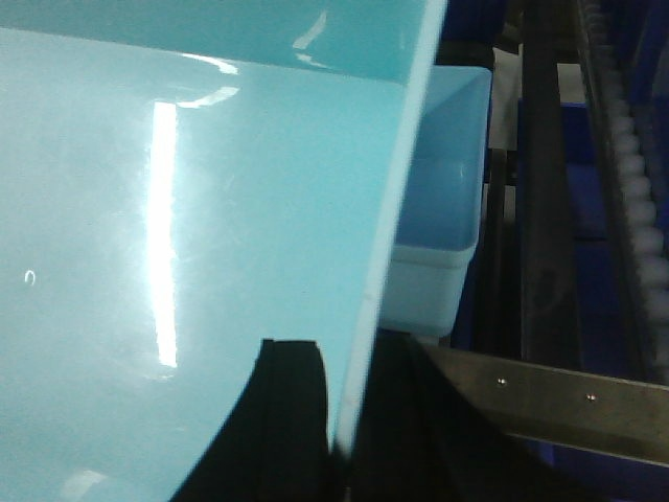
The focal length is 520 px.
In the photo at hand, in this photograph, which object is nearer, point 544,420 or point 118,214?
point 118,214

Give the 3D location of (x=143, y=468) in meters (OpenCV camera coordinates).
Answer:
(-0.069, 0.086, 0.191)

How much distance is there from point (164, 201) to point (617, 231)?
16.47 inches

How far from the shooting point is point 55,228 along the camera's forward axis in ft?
0.718

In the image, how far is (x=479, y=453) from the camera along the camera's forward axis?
0.238ft

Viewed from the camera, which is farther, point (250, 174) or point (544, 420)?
point (544, 420)

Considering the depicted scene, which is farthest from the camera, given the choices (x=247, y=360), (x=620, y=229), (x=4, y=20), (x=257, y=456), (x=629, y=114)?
(x=629, y=114)

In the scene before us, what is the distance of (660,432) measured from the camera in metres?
0.346

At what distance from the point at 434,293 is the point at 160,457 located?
0.260 metres

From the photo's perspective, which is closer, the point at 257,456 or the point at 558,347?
the point at 257,456

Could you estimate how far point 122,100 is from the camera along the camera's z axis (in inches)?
8.86

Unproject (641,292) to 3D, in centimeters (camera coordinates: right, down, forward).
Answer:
(24.6, 4.7, 41.7)

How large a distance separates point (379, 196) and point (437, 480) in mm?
142

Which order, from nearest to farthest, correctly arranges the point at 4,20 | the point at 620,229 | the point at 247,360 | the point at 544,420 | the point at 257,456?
the point at 257,456, the point at 247,360, the point at 4,20, the point at 544,420, the point at 620,229

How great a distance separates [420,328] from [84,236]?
0.990 ft

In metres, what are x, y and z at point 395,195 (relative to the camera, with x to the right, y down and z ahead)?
(0.015, -0.009, 0.125)

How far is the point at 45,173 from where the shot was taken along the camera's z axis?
223 mm

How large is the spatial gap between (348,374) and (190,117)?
0.159 metres

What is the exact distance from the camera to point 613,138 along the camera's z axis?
548 mm

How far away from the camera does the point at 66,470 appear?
19.6 cm

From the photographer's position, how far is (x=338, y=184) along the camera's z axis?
0.690ft

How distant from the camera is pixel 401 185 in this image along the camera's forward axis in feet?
0.417

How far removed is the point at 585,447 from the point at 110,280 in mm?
334
